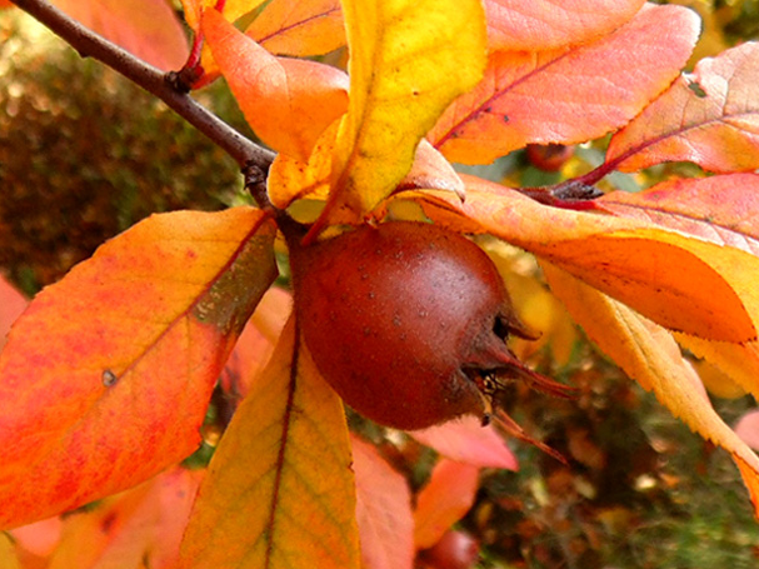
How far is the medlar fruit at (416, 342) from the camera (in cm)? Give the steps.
Edge pixels: (291, 250), (574, 393)
Real size: about 2.7 cm
Size in pixels = sqrt((574 - 291)^2 + (393 - 250)^2) = 317 px
Focal length: about 1220 px
Depth = focal length * real size / size in pixels = 1220 * 2.7 / 317 = 10.4 cm
